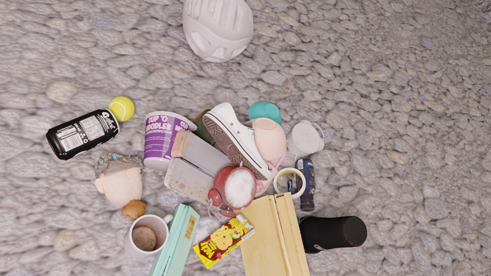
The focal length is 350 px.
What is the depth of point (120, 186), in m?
0.79
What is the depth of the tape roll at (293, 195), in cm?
103.6
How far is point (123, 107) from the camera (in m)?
0.88
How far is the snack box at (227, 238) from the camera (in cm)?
87.4
